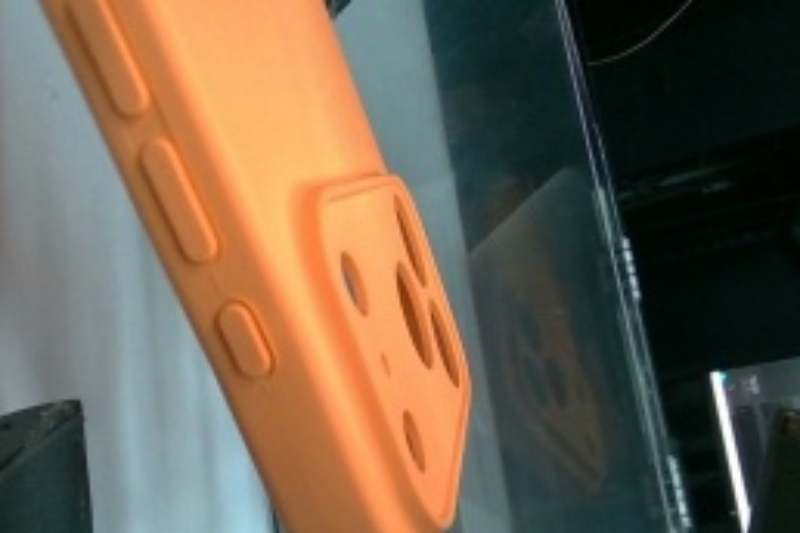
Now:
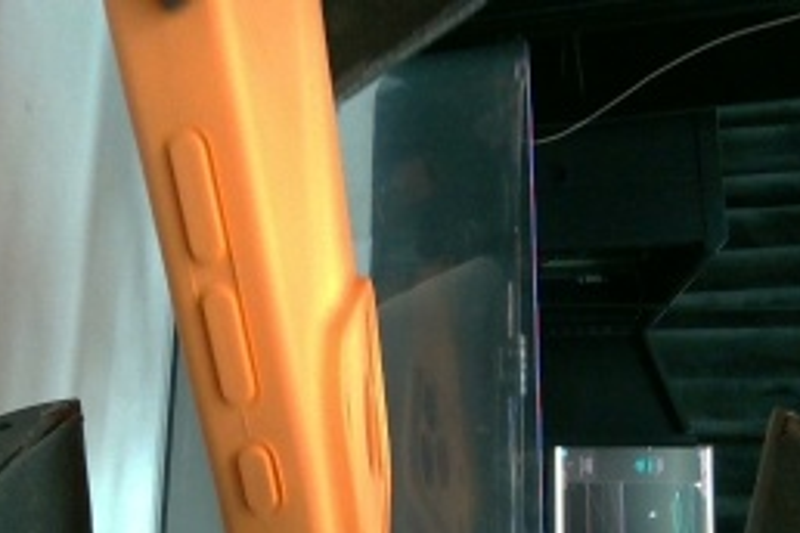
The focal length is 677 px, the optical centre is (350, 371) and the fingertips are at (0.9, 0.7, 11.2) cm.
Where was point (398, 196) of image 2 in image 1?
[469, 124]
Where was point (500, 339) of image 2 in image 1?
[600, 247]
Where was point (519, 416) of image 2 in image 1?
[636, 323]
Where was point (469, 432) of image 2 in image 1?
[581, 347]
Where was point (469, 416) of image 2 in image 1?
[578, 331]
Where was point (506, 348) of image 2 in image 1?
[609, 255]
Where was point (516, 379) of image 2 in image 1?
[625, 285]
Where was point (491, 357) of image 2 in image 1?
[593, 268]
